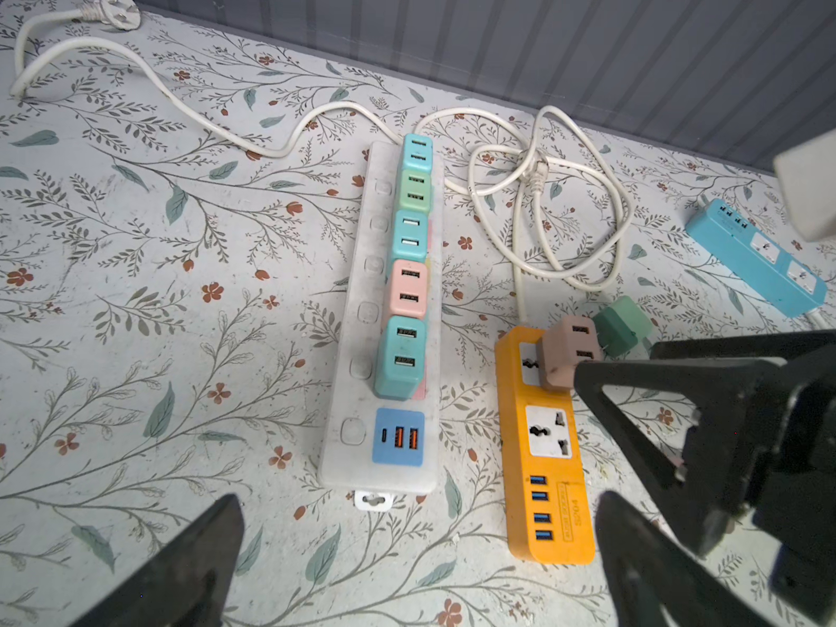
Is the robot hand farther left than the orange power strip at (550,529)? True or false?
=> true
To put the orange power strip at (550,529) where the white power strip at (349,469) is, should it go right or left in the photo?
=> left
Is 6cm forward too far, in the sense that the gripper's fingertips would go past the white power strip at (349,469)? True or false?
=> false
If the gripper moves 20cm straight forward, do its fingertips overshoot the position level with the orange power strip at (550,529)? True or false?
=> true
